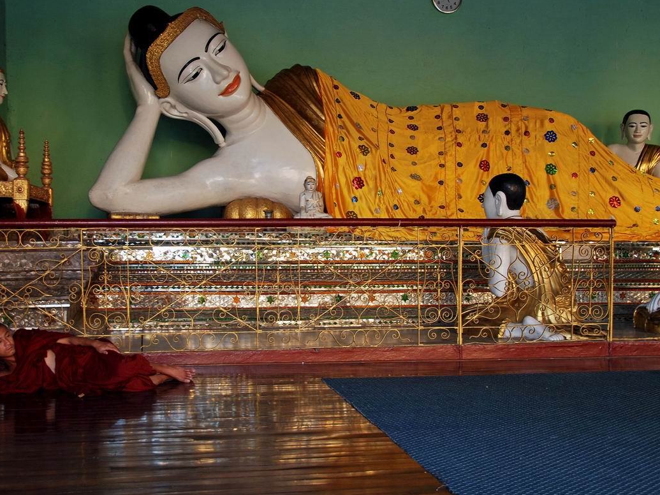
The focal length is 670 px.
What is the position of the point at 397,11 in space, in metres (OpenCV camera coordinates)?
(0.59, -2.06, 5.84)

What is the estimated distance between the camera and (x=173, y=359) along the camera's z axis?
10.7 ft

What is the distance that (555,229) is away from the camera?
4.80 m

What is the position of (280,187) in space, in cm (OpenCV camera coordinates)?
(-34, -42, 467)

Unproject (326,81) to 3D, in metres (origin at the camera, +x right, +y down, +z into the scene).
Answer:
(-0.03, -1.22, 4.93)

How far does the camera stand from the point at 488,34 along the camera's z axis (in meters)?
5.97

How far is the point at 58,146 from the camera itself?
536 cm

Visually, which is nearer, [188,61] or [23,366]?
[23,366]

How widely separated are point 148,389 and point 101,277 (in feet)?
4.36

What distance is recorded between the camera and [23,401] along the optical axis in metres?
2.66

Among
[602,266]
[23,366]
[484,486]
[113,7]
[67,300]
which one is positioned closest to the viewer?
[484,486]

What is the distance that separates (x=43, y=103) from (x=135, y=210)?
1625 mm

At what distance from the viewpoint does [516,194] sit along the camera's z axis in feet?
12.1

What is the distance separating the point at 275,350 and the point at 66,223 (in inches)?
46.7

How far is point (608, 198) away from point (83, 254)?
141 inches

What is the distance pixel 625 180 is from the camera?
4888 mm

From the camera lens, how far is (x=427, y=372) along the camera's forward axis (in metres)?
3.17

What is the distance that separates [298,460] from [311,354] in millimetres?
1427

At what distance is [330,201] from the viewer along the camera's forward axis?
4.66 m

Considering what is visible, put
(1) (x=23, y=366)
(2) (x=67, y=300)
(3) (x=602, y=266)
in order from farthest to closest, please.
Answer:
1. (3) (x=602, y=266)
2. (2) (x=67, y=300)
3. (1) (x=23, y=366)

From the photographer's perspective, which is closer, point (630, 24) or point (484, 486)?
point (484, 486)

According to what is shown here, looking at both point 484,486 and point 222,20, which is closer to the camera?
point 484,486

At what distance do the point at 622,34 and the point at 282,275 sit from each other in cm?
415
